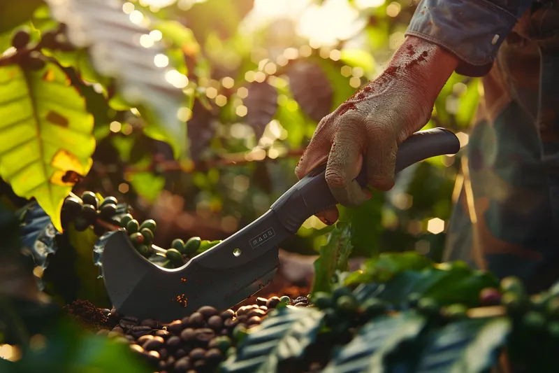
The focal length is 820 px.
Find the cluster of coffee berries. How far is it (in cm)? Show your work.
Location: (91, 212)
Opposite edges: (61, 211), (125, 210)
Apparent size = √((125 - 61)² + (211 - 210)²) = 64 px
Actual size ≈ 7.5 cm
Distance from the camera = focal length · actual size / apparent size = 820 · 7.5 / 64 = 96.1 cm
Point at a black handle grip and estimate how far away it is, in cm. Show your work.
Location: (321, 192)
Opposite edges: (276, 212), (453, 134)
Apparent size = √((453 - 276)² + (212 - 134)²) = 193 px
Actual size ≈ 21.8 cm
Distance from the camera = focal length · actual size / apparent size = 820 · 21.8 / 193 = 92.6 cm
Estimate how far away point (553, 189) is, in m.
1.24
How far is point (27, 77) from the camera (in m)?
0.83
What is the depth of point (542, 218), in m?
1.27
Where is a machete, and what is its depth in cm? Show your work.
Location: (235, 251)
Opposite edges: (115, 307), (456, 139)
Apparent size = √((456 - 115)² + (307 - 139)²) = 380 px
Actual size ≈ 41.5 cm
Distance from the camera = focal length · actual size / apparent size = 820 · 41.5 / 380 = 89.6 cm
